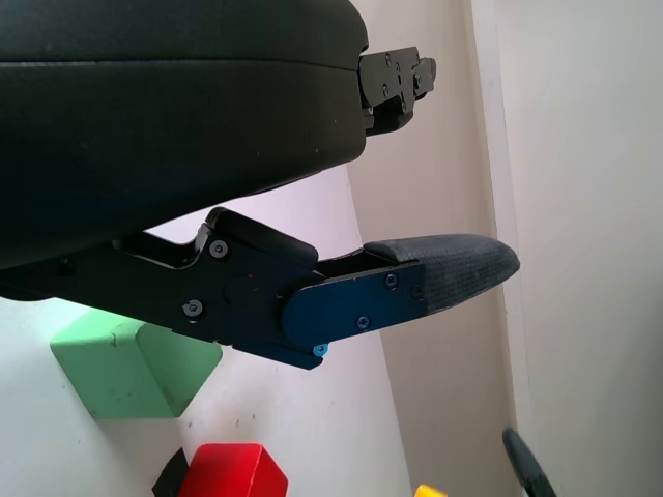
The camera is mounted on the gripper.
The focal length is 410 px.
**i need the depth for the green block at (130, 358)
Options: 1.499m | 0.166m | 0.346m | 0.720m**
0.166m

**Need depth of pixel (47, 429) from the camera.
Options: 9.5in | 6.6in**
6.6in

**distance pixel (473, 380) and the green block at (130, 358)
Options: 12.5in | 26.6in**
26.6in

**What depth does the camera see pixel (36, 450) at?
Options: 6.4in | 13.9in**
6.4in

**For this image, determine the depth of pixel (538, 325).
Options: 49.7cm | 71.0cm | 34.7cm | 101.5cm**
71.0cm

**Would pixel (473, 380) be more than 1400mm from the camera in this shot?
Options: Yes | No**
No

